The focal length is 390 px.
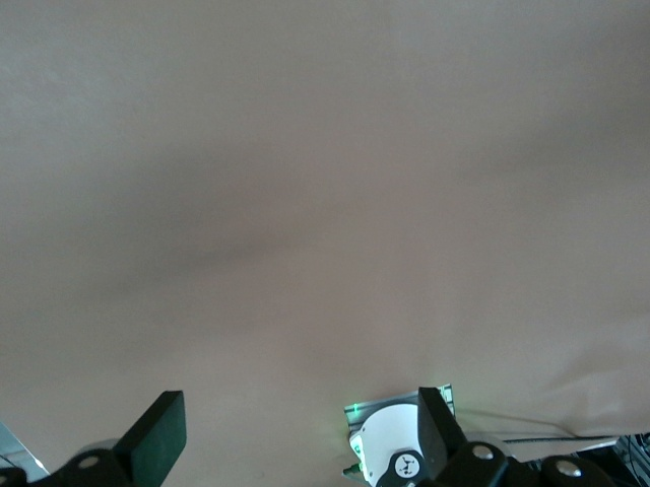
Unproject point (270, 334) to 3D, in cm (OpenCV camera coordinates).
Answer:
(-9.2, 13.8, 62.8)

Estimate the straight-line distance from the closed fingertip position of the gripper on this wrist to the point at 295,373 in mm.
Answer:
527

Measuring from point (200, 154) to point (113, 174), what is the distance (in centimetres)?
11.8

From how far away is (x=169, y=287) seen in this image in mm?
582

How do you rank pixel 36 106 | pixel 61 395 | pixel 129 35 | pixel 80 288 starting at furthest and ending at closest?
pixel 61 395, pixel 80 288, pixel 36 106, pixel 129 35

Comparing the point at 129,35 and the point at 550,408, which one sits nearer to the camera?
the point at 129,35

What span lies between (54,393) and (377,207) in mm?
626

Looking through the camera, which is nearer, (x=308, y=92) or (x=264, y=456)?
(x=308, y=92)

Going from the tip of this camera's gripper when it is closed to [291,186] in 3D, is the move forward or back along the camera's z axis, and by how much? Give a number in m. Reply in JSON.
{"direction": "forward", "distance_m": 0.356}

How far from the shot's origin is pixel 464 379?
27.20 inches

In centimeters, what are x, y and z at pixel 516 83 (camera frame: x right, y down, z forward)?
(22.9, -20.0, 47.6)

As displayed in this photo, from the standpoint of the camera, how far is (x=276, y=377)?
2.198ft

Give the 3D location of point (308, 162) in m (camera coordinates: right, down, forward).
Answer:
(-0.026, -0.110, 0.507)

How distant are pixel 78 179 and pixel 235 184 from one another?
20.1 cm

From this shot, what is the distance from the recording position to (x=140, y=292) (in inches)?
23.00

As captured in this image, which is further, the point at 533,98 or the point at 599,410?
the point at 599,410

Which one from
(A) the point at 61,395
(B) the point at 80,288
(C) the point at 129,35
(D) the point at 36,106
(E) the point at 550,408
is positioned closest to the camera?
(C) the point at 129,35

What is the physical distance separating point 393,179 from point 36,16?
0.446 m

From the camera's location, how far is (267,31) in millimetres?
440

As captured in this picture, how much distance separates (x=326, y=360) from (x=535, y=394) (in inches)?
15.57

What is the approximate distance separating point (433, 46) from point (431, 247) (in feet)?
0.860

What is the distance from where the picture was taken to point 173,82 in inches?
18.09

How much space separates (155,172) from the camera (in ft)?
1.660

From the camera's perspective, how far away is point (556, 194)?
542 mm

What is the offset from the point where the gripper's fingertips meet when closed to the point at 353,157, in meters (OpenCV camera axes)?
(0.043, -0.178, 0.342)

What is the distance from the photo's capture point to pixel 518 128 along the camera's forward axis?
49.9cm

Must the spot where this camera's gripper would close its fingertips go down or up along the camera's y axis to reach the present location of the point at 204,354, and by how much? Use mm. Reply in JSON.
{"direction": "down", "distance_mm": 112}
